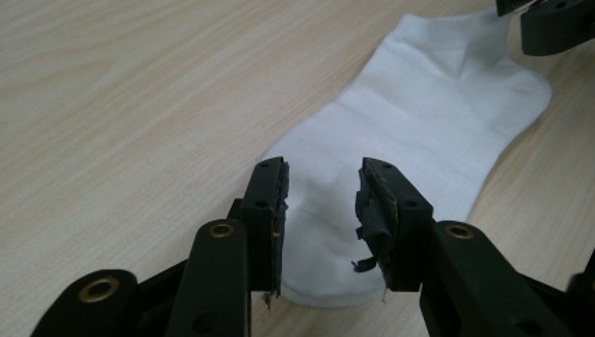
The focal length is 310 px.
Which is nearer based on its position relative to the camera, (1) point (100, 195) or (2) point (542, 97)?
(1) point (100, 195)

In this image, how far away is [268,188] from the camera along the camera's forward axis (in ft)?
0.274

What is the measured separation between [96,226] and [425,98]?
0.563ft

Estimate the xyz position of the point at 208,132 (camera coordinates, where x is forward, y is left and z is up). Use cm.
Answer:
(15.0, 4.4, 1.8)

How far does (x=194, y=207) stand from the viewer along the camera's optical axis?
5.22 inches

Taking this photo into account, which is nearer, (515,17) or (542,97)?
(542,97)

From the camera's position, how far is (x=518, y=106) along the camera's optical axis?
0.177 m

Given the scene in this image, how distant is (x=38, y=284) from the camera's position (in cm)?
11.4

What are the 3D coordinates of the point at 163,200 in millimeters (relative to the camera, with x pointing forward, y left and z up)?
(133, 59, -14)

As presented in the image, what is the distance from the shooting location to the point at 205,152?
0.145 m

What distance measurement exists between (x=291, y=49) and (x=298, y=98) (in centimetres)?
3.7

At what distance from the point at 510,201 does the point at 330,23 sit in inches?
5.70

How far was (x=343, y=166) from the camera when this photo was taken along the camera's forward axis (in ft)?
0.481

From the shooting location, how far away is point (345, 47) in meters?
0.186

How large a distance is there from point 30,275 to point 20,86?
9.7 centimetres

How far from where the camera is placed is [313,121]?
0.156 m

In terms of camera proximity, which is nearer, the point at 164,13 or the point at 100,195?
the point at 100,195

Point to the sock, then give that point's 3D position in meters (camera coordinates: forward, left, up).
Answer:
[413,134], at (0.158, -0.060, 0.018)
